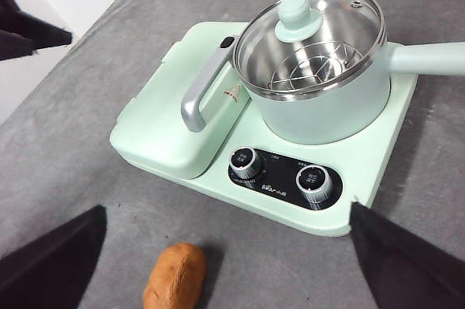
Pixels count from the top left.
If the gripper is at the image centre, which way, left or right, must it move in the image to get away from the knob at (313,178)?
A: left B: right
A
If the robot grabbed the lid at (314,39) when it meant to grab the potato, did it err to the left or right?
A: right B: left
A
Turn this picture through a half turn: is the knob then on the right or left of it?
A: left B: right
A
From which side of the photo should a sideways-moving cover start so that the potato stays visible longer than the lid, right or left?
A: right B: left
A
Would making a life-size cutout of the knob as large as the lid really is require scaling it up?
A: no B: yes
B
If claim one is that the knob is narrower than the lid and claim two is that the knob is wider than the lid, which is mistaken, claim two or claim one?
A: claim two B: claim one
A
